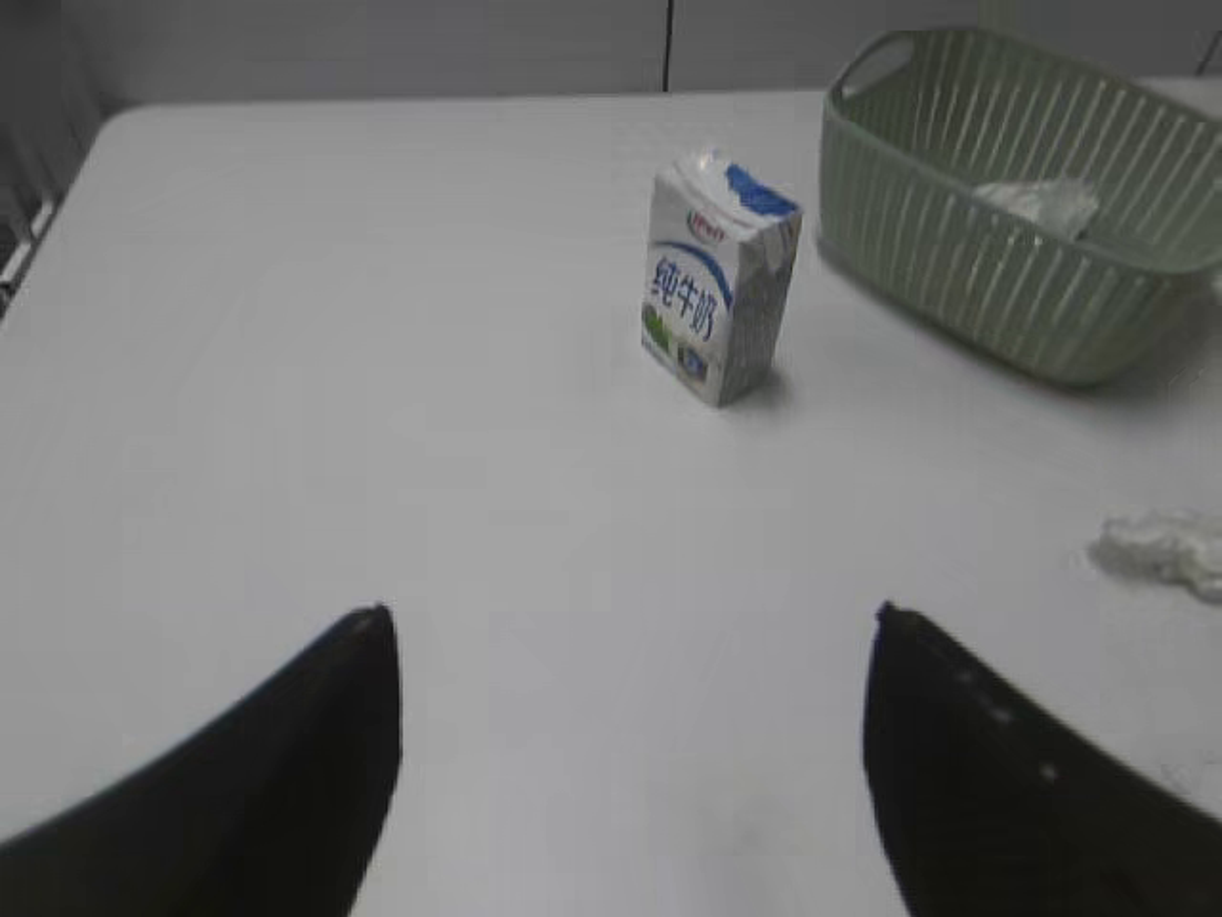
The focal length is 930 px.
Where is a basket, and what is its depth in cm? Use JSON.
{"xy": [978, 106], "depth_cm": 57.0}
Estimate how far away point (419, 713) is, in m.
0.37
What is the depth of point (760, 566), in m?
0.42
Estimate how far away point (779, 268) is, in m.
0.43
